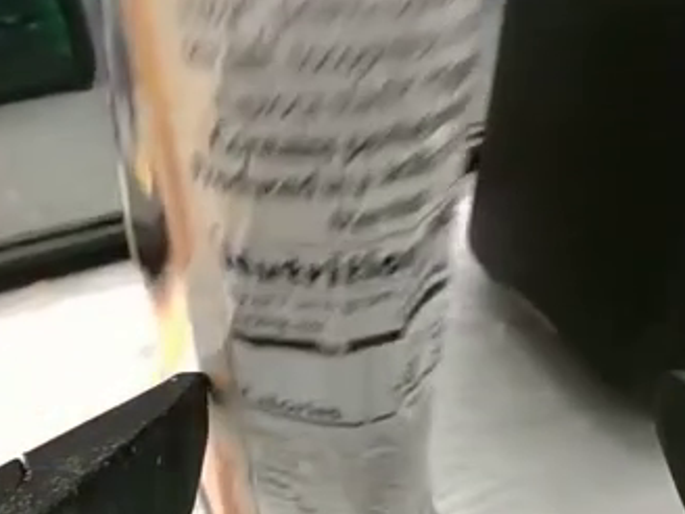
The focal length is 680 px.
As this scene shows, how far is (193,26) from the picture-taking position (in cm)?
7.6

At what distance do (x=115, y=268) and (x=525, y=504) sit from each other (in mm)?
225

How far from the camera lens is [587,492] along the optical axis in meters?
0.236

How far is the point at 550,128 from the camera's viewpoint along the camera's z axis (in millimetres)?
233

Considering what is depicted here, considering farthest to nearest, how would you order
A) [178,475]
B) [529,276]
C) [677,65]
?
[529,276], [677,65], [178,475]

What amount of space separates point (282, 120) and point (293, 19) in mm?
11

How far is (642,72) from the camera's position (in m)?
0.192

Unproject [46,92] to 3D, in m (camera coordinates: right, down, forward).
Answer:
(-1.034, -0.573, 2.436)

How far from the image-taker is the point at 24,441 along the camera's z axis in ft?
0.844

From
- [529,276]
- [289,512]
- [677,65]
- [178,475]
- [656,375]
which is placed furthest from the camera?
[529,276]

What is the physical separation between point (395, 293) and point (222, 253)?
0.079 ft

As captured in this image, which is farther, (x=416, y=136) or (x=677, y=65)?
(x=677, y=65)

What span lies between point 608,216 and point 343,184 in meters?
0.162

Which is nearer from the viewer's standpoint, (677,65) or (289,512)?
(289,512)

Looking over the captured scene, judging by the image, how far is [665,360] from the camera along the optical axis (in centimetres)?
21.5

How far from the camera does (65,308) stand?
1.046 feet

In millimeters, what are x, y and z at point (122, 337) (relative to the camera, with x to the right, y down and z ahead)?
(-98, 36, 303)

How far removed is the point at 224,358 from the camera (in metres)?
0.101

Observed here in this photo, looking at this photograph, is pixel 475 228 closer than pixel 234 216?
No

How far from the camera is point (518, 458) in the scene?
24.8 centimetres

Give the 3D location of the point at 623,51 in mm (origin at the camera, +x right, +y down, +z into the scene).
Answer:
(82, -60, 195)

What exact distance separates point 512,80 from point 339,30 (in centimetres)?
18.5
